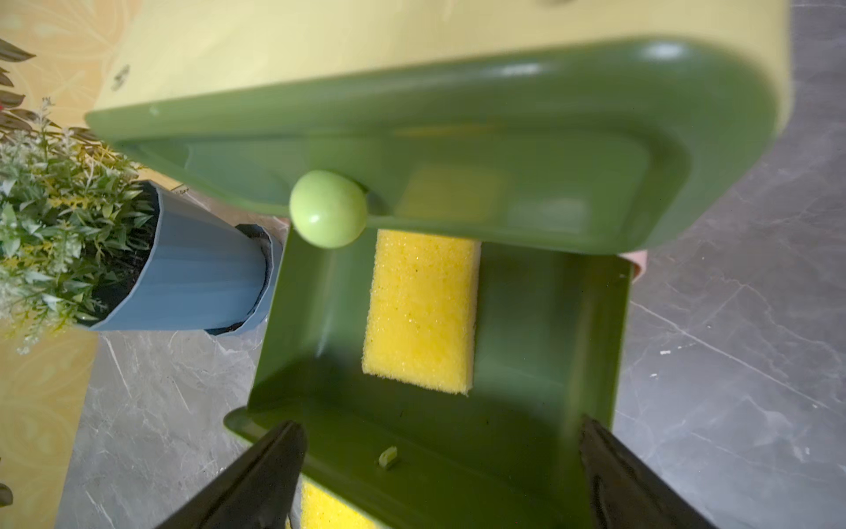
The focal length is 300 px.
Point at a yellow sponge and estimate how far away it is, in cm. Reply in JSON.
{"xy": [421, 316], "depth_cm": 17.5}
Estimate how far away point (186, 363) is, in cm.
38.0
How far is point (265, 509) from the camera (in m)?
0.08
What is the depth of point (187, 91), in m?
0.08
